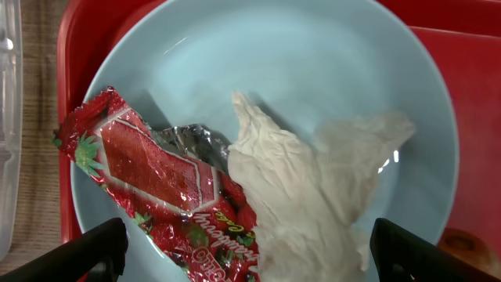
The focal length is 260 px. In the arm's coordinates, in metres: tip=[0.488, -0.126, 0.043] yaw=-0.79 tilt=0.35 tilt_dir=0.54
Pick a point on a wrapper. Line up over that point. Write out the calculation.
Wrapper: pixel (180, 198)
Spot straight below the gripper: (243, 203)
Gap right in the picture ≈ -0.030 m
Gap up in the picture ≈ 0.003 m
Picture right, in the arm's axes = (cos(yaw), sin(yaw)) = (cos(-0.79), sin(-0.79)) = (0.704, -0.710)
Picture up, in the arm's axes = (-sin(yaw), cos(yaw)) = (0.710, 0.704)
Move = gap right * picture right + gap up * picture up = -0.030 * (0.704, -0.710) + 0.003 * (0.710, 0.704) = (-0.019, 0.023) m
Goal = tip + move = (0.488, -0.126) + (-0.019, 0.023) = (0.469, -0.103) m
Distance to move = sqrt((-0.019)^2 + 0.023^2) = 0.030 m
Lined up to begin with (within 0.02 m)? 0.030 >= 0.02, so no
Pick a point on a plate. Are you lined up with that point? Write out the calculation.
Plate: pixel (324, 59)
Spot straight below the gripper: (243, 203)
Gap right in the picture ≈ 0.039 m
Gap up in the picture ≈ 0.071 m
Picture right, in the arm's axes = (cos(yaw), sin(yaw)) = (cos(-0.79), sin(-0.79)) = (0.704, -0.710)
Picture up, in the arm's axes = (-sin(yaw), cos(yaw)) = (0.710, 0.704)
Move = gap right * picture right + gap up * picture up = 0.039 * (0.704, -0.710) + 0.071 * (0.710, 0.704) = (0.078, 0.022) m
Goal = tip + move = (0.488, -0.126) + (0.078, 0.022) = (0.566, -0.104) m
Distance to move = sqrt(0.078^2 + 0.022^2) = 0.081 m
Lined up (within 0.02 m)? 0.081 >= 0.02, so no
